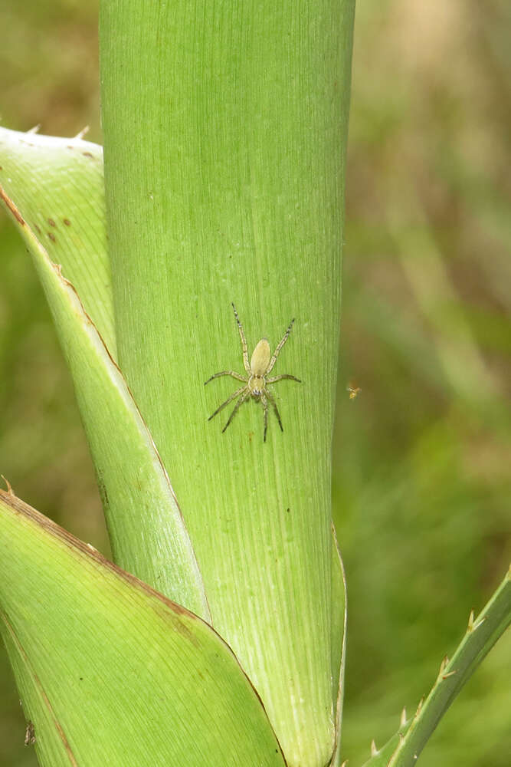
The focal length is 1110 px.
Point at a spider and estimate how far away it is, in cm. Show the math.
Location: (254, 376)
Edge pixels: (222, 432), (293, 319)
Apparent span = sqrt((293 - 222)^2 + (432 - 319)^2) = 133 px
Real span: about 2.4 cm
Depth = focal length * real span / apparent span = 1110 * 2.4 / 133 = 20.0 cm
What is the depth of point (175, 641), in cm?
18.7
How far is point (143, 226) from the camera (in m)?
0.20
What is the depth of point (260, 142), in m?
0.19
